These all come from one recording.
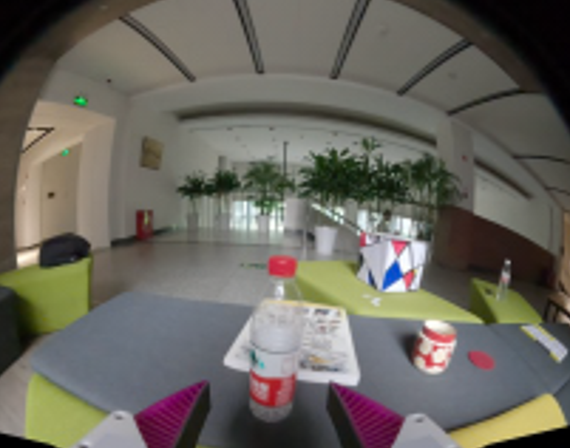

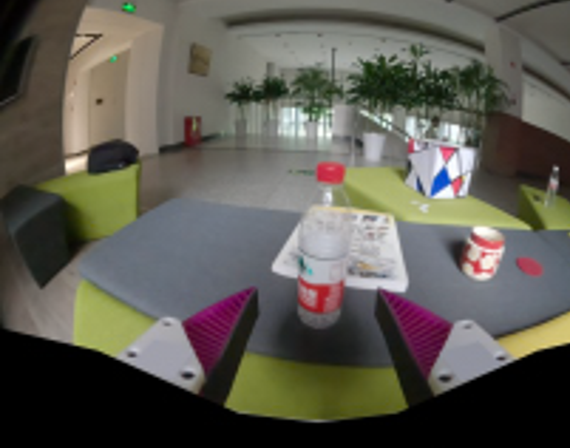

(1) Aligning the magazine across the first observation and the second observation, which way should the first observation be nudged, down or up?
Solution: up
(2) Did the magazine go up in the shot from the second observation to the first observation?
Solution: no
